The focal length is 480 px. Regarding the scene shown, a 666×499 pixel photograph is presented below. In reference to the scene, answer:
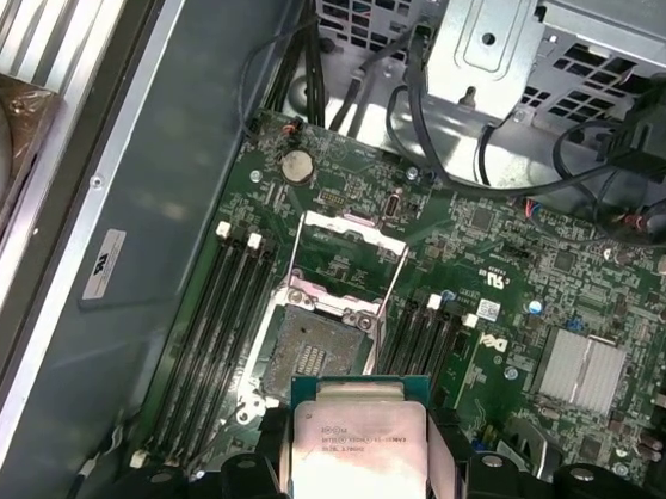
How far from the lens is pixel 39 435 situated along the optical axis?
0.636 feet

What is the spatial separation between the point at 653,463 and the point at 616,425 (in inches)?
1.18

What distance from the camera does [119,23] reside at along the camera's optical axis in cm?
15.8

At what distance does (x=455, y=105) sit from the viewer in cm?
22.8

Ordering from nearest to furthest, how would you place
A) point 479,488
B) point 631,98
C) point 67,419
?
point 479,488 → point 67,419 → point 631,98

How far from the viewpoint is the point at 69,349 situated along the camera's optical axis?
190 mm

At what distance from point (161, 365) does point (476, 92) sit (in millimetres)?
243

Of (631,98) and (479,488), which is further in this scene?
(631,98)

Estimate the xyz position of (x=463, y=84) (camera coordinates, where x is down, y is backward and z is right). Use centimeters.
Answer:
(-7.9, -22.5, 6.3)

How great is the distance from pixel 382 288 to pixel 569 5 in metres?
0.182

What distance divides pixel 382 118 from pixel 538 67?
0.101 metres

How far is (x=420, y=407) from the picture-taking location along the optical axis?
0.508 ft

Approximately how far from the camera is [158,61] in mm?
159

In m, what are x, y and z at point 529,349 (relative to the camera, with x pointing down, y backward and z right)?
(0.063, -0.298, 0.124)

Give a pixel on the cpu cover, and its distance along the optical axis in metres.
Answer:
(341, 225), 0.255 metres

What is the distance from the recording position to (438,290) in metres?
0.300

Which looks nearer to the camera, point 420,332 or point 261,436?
point 261,436

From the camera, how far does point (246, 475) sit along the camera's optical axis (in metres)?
0.104
